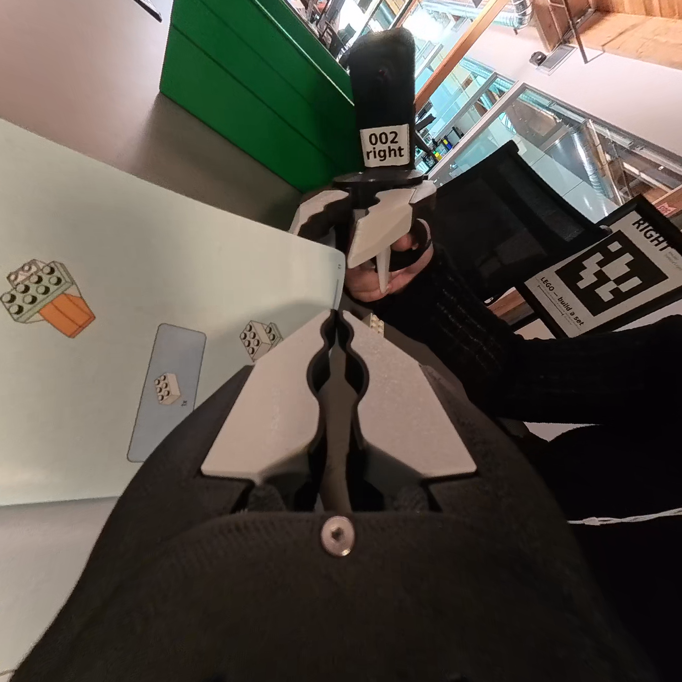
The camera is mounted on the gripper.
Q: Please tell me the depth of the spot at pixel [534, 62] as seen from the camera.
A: The spot at pixel [534, 62] sits about 4751 mm away.
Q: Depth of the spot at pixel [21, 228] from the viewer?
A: 109 mm, roughly.
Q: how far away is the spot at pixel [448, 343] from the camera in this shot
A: I'd say 342 mm.
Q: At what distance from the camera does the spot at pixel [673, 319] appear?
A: Maybe 290 mm.
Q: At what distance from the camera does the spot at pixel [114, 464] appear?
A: Close to 97 mm.
